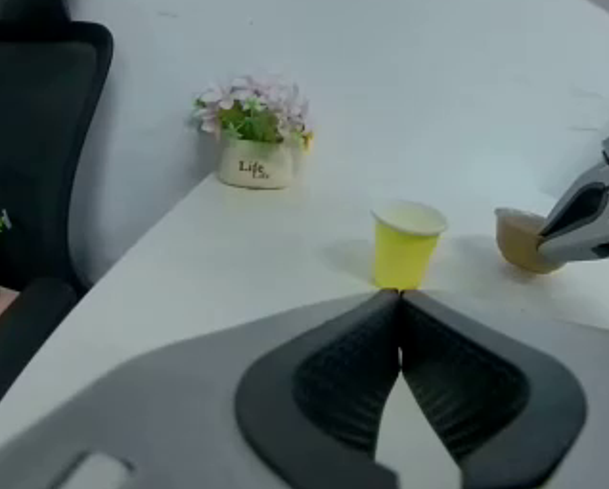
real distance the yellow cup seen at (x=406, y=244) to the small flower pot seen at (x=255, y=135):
12.5 inches
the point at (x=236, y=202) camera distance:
17.4 inches
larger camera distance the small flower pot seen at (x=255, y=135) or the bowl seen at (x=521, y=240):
the small flower pot
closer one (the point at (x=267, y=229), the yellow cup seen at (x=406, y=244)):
the yellow cup seen at (x=406, y=244)
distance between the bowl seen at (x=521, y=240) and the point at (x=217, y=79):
22.7 inches
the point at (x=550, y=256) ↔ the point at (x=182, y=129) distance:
25.2 inches
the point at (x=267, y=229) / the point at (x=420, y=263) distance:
7.7 inches
